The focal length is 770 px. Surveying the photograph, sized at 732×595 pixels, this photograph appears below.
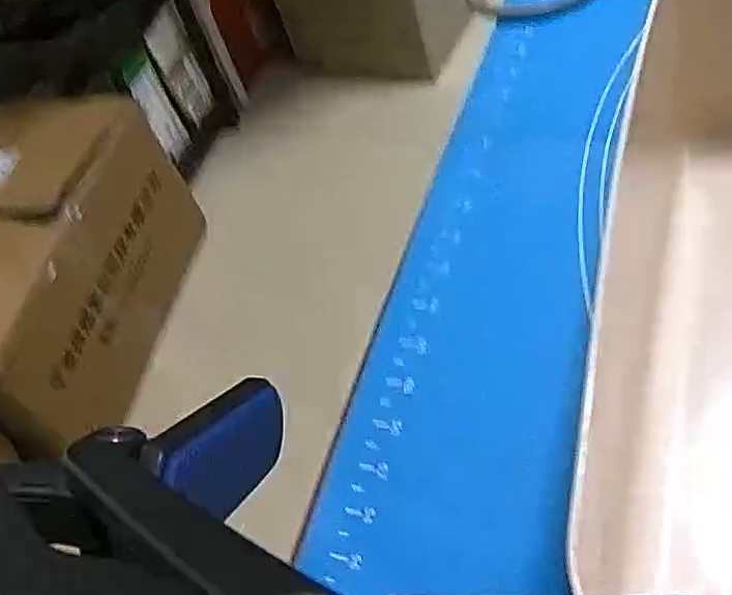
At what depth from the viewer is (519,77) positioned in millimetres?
417

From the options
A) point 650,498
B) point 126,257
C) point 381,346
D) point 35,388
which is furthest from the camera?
point 126,257

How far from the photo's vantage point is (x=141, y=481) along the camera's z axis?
89 mm

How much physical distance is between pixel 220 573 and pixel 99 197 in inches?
33.24

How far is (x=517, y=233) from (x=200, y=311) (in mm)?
699

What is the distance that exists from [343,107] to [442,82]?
0.511ft

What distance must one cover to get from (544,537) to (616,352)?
9.1cm

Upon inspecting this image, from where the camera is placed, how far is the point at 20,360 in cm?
75.5

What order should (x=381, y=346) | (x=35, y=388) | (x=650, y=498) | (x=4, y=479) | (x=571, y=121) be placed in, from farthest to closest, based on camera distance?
1. (x=35, y=388)
2. (x=571, y=121)
3. (x=381, y=346)
4. (x=650, y=498)
5. (x=4, y=479)

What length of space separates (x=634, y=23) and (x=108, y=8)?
0.72m

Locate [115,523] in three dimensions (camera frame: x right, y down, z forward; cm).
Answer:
(-3.0, 2.6, 8.3)

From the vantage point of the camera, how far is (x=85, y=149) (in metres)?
0.86

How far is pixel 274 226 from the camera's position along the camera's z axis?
1.04 meters

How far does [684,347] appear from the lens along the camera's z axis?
11.65 inches

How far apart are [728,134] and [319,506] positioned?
25.7 cm

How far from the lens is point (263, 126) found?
117.3 cm

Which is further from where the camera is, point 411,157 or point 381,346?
point 411,157

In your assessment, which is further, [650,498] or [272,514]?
[272,514]

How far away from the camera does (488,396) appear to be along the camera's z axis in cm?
31.3

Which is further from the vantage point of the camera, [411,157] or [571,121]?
[411,157]

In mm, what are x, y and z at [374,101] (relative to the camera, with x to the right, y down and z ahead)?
(8, -293, 1138)

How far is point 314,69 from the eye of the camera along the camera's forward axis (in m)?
1.22

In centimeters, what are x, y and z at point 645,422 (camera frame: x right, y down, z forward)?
(10.4, 4.9, 27.7)
